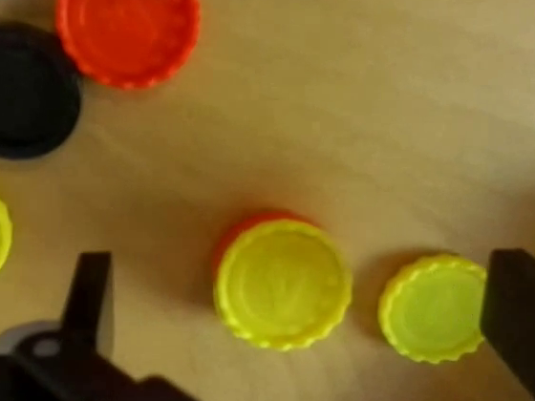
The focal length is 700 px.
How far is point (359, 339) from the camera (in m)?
0.196
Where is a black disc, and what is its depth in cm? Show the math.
Position in the image: (11, 87)
Edges: (12, 23), (12, 158)
Span in pixels = 158 - 23 = 135 px
True span: about 3.1 cm
Depth = focal length * true span / span in pixels = 700 * 3.1 / 135 = 16.1 cm
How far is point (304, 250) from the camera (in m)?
0.176
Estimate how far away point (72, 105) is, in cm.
16.1
